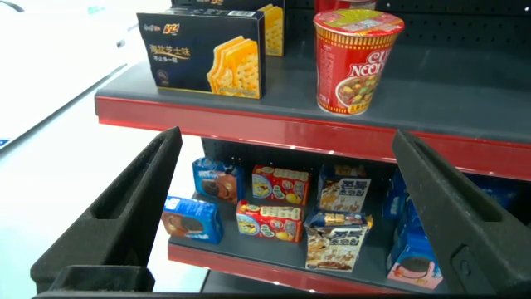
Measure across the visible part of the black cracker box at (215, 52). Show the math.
Real size ≈ 14.0 cm
Edges: (147, 50), (264, 55)
Apparent size = √((264 − 147)² + (55 − 50)²) = 117 px
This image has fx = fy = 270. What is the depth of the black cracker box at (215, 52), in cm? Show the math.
Depth = focal length × real size ÷ apparent size = 270 × 14.0 ÷ 117 = 32.3 cm
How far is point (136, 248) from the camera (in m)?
0.08
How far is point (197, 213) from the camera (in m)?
0.51
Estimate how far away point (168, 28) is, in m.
0.30
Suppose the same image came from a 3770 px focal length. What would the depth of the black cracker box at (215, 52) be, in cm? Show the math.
Depth = focal length × real size ÷ apparent size = 3770 × 14.0 ÷ 117 = 451.1 cm
